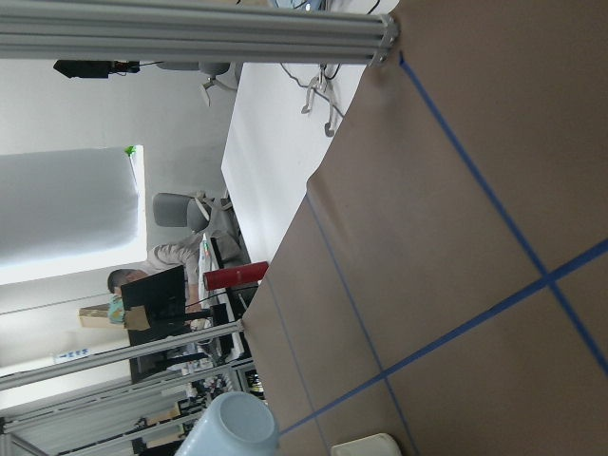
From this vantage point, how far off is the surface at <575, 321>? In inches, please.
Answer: ~17.3 in
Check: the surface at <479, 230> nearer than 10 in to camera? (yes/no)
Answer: no
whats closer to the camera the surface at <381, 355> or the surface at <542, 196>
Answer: the surface at <542, 196>
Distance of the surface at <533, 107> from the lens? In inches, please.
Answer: ~17.5 in
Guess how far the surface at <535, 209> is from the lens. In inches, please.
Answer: ~18.1 in
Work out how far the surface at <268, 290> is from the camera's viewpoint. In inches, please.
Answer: ~50.1 in
